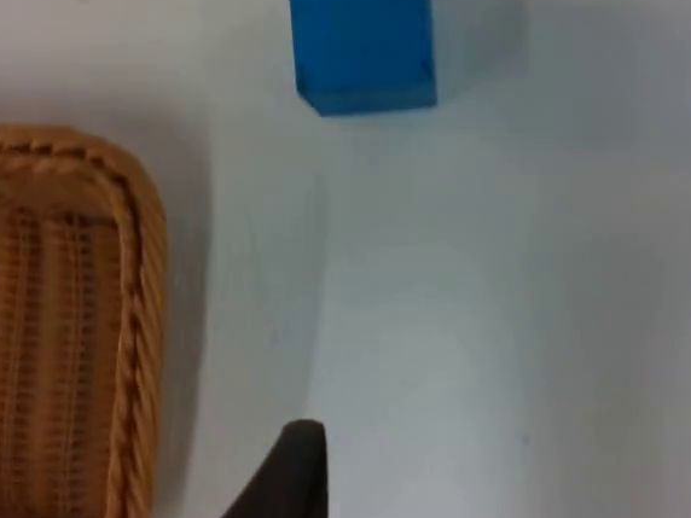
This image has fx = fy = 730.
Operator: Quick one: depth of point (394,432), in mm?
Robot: 308 mm.
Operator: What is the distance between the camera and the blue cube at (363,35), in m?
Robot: 0.264 m.
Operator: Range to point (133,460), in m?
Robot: 0.260 m.
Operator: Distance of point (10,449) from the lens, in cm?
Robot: 31.9 cm.
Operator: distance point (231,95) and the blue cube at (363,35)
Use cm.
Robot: 8.2 cm.
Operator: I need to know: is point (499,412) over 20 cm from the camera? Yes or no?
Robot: Yes.
